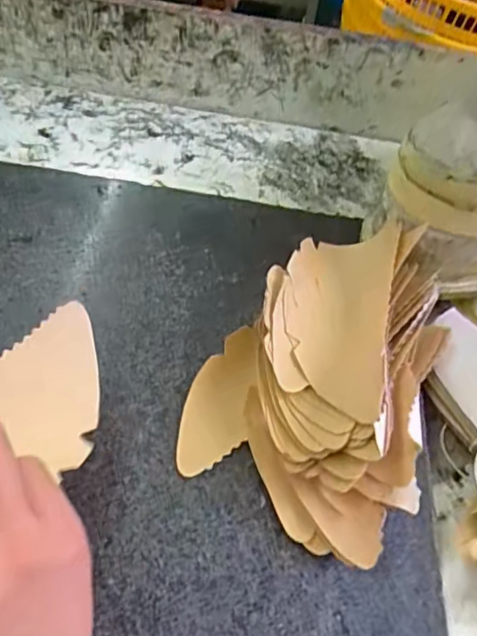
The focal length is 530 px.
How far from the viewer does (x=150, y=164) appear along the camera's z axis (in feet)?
1.635

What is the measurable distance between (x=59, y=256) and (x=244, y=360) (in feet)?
0.545

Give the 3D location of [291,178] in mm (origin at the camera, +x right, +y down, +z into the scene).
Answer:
(51, -133, 503)

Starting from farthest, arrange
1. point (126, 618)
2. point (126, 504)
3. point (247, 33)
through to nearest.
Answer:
1. point (247, 33)
2. point (126, 504)
3. point (126, 618)

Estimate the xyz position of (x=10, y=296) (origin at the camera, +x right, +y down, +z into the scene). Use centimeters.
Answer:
(-16.1, -1.5, 37.4)

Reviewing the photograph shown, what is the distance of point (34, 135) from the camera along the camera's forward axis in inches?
19.84

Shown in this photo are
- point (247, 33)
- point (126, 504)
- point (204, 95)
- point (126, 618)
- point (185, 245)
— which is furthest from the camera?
point (204, 95)

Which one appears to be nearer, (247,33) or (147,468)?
(147,468)

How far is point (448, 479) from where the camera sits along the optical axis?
35.4 cm

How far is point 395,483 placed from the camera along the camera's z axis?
0.936ft

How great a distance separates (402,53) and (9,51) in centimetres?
39.1

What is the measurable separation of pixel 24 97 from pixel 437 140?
1.357ft

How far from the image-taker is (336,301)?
0.361 meters

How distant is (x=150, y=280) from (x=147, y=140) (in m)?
0.192

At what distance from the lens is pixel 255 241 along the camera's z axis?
424 millimetres

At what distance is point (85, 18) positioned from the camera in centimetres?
49.3

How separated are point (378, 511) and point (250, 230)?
0.233m

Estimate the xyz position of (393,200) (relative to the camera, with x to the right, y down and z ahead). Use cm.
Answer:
(11.3, -8.6, 38.6)

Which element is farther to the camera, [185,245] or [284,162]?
[284,162]

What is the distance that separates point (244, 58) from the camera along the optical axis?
0.503 metres

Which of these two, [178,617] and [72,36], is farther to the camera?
[72,36]

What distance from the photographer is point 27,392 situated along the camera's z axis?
0.273m

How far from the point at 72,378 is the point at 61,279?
12.2 centimetres
